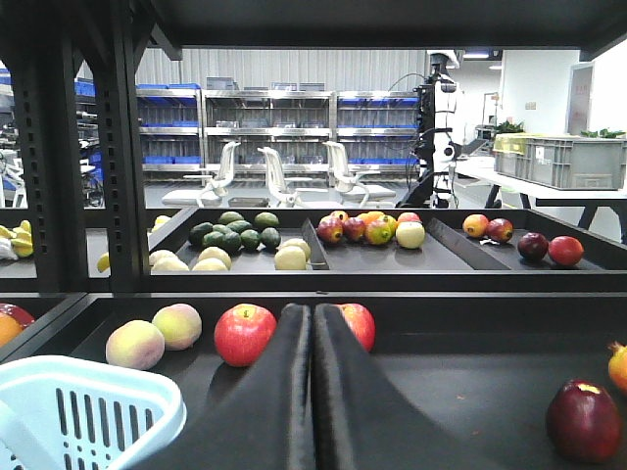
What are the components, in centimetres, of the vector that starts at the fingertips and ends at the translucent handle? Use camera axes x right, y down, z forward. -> (-24.7, 15.9, 29.9)
